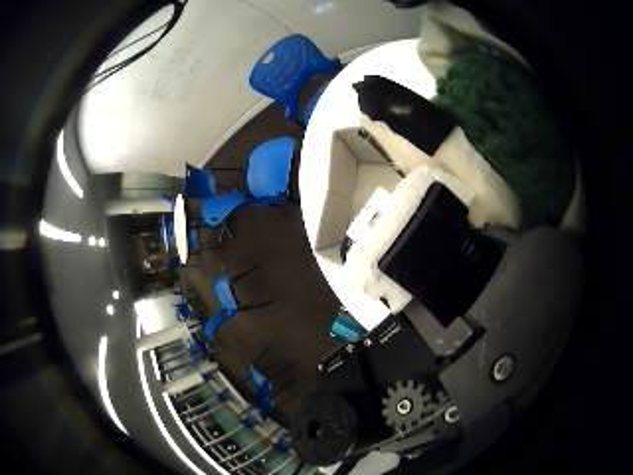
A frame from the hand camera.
[request] The spot at pixel (x=301, y=345) nearer to the lens than the spot at pixel (x=234, y=179)? Answer yes or no.
[reply] Yes
[request] Camera-to-spot at pixel (x=256, y=274) range? Roughly is fine. Answer in a sentence.
[reply] The estimated depth of the spot at pixel (x=256, y=274) from the camera is 2.0 m.
[request] How much further from the camera does the spot at pixel (x=194, y=331) appear to be than the spot at pixel (x=252, y=297)? Roughly is fine. Answer in a sentence.
[reply] The spot at pixel (x=194, y=331) sits deeper in the scene than the spot at pixel (x=252, y=297), by 1.9 m.
[request] Depth reading at the spot at pixel (x=248, y=147)? Roughly is fine. Answer in a sentence.
[reply] The depth of the spot at pixel (x=248, y=147) is 1.9 m.
[request] Given 3 m, is the spot at pixel (x=256, y=242) nearer the camera than that? Answer yes or no.
[reply] Yes
